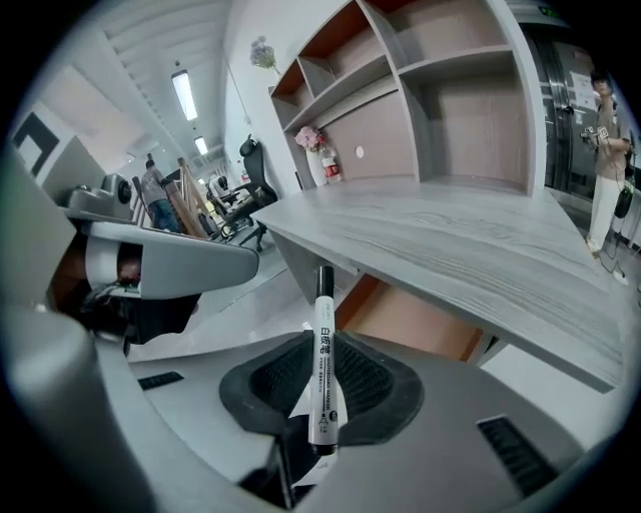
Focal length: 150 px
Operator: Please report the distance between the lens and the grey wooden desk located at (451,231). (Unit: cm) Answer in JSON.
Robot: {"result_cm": 13.2}
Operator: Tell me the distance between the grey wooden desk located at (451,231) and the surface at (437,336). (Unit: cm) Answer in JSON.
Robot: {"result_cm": 13.7}
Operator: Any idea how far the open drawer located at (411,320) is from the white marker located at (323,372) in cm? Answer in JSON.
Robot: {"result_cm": 16.4}
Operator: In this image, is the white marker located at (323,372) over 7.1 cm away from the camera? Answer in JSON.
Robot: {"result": true}
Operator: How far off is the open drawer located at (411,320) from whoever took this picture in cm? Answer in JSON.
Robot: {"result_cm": 19.6}
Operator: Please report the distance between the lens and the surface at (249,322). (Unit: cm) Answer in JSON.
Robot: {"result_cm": 96.8}
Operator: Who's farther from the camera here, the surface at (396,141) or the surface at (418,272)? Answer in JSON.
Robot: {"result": "surface at (396,141)"}
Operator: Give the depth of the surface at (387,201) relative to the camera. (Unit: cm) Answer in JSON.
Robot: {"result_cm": 26.0}
